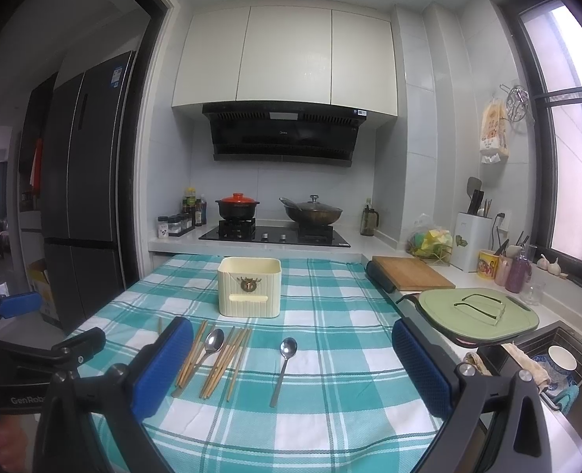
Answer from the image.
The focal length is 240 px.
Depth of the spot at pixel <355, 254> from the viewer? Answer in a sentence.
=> It's about 1.058 m away.
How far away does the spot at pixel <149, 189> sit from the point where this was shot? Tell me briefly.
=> Roughly 1.023 m from the viewpoint.
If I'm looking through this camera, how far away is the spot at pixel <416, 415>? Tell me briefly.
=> Looks like 0.270 m.
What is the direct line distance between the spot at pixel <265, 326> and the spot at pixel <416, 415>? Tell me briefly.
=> Somewhere around 0.401 m.
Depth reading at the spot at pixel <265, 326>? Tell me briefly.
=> About 0.560 m.
